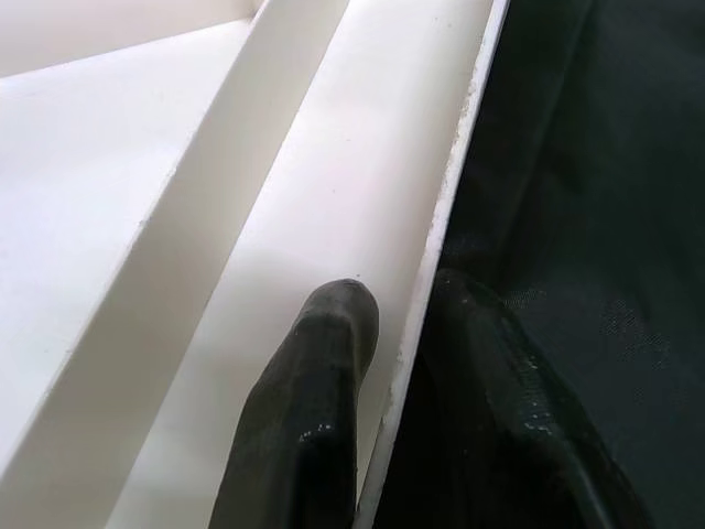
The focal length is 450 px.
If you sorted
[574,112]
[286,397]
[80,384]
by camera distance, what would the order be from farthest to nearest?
[574,112] > [80,384] > [286,397]

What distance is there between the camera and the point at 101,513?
0.11m

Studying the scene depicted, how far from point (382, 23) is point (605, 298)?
0.12 m

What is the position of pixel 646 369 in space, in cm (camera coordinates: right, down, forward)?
(6.3, 2.3, 9.7)

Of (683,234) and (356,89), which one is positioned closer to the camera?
(683,234)

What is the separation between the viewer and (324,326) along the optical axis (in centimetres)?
7.4

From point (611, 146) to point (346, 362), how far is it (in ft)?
0.34

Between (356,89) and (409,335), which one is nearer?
(409,335)

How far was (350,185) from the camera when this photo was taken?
142 millimetres

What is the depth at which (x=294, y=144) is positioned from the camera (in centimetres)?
15.2

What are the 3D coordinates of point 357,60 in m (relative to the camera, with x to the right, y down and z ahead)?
(0.000, -0.073, 0.161)

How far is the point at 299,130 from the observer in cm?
15.4

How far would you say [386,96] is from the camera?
6.01 inches

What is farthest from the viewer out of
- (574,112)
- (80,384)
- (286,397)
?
(574,112)

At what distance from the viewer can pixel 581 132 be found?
0.13 m

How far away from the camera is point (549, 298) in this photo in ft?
0.35

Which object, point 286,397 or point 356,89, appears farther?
point 356,89

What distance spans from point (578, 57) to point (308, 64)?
3.44 inches

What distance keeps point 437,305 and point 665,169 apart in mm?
83

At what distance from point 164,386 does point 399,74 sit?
0.404 ft

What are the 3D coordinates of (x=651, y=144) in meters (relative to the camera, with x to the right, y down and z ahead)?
(0.081, -0.033, 0.123)

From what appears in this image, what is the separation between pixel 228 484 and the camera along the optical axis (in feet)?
0.20

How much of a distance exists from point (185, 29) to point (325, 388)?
7.55 inches
